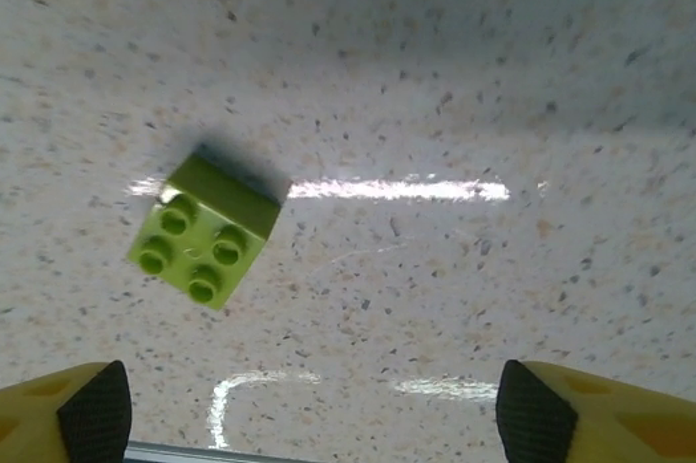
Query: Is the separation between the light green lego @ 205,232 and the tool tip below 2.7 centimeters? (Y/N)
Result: N
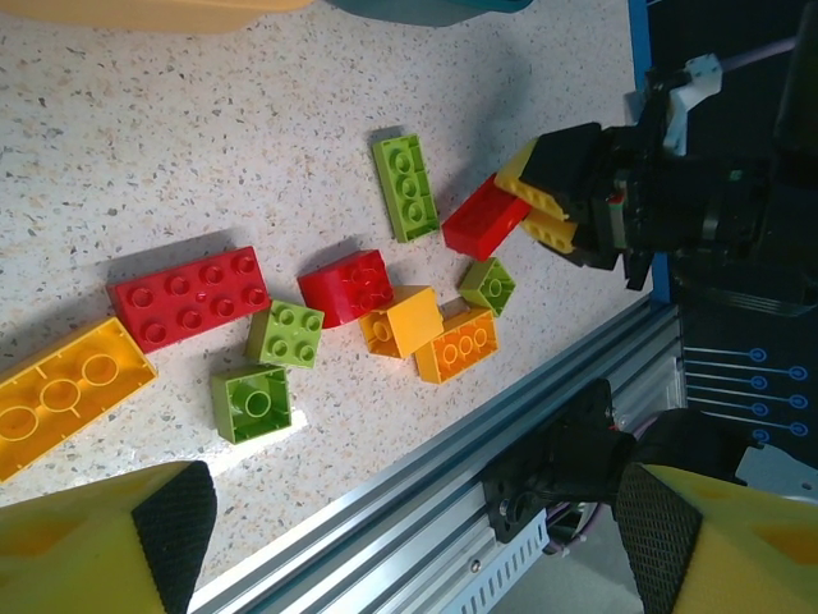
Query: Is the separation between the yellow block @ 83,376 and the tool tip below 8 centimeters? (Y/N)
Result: N
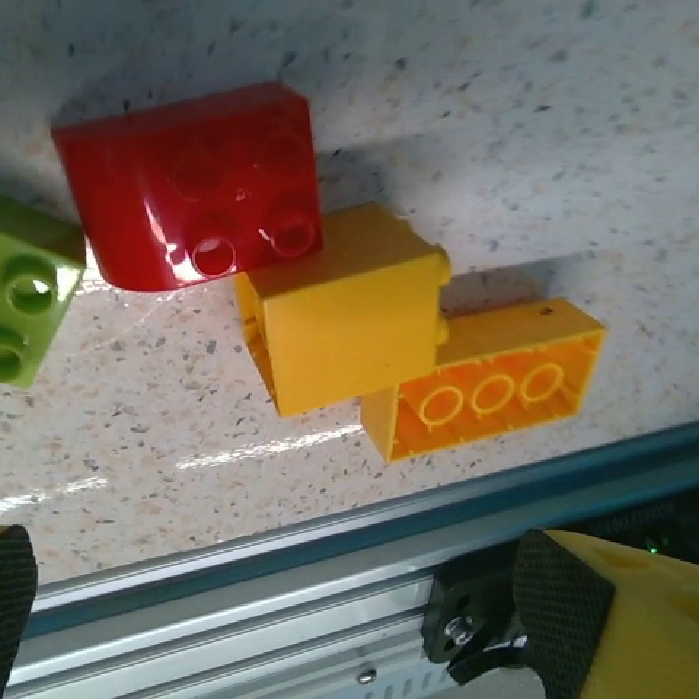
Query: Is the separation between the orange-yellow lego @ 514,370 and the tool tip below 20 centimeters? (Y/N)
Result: Y
